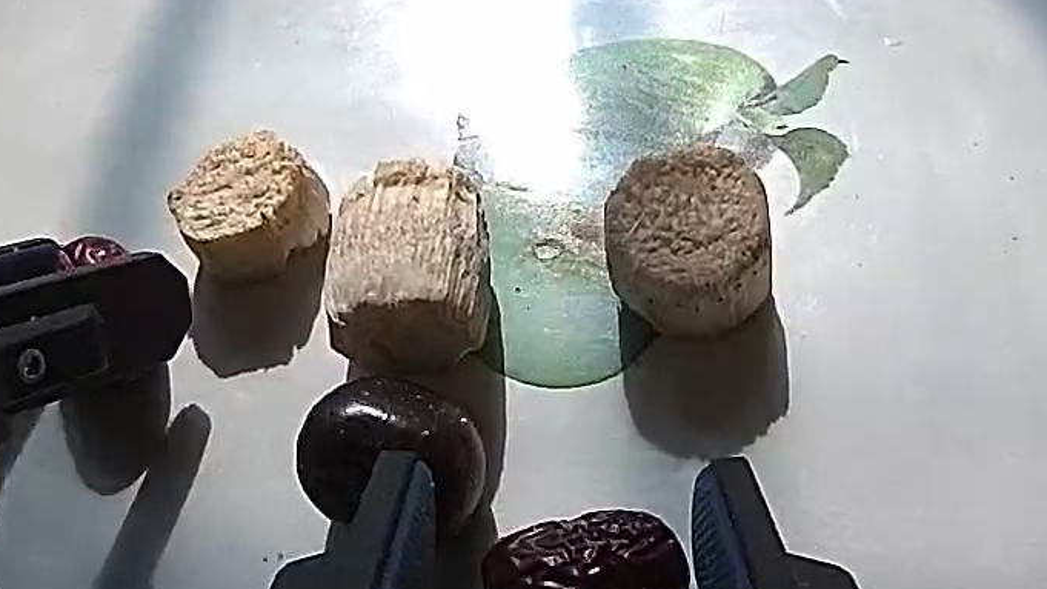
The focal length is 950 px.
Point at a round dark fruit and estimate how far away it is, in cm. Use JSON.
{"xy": [394, 442], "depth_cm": 12.9}
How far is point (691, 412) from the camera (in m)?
0.145
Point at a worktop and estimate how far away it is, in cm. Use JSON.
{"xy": [878, 96], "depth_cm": 18.7}
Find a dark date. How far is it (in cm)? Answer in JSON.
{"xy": [586, 580], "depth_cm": 11.5}
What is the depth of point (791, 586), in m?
0.091
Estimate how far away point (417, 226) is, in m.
0.144
